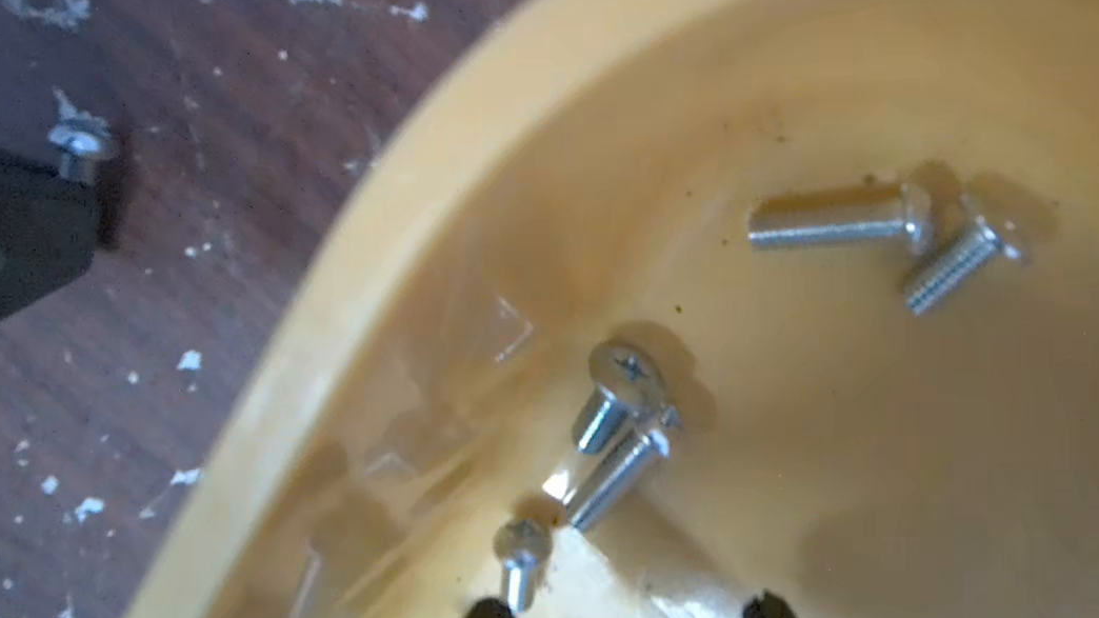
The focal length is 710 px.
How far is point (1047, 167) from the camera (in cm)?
9.4
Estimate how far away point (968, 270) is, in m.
0.096
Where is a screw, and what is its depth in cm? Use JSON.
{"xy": [894, 213], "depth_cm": 9.6}
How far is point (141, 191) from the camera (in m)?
0.124
